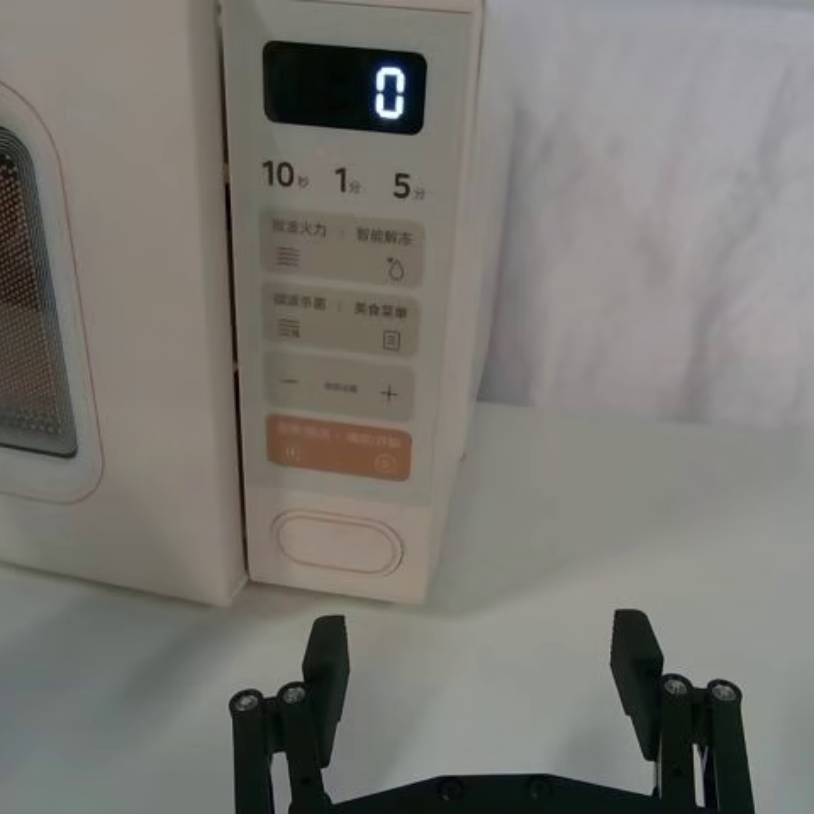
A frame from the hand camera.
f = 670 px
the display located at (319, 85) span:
5.1 centimetres
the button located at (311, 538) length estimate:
5.6 centimetres
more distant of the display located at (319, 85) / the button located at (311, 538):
the button
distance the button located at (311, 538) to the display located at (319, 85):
17.4 centimetres
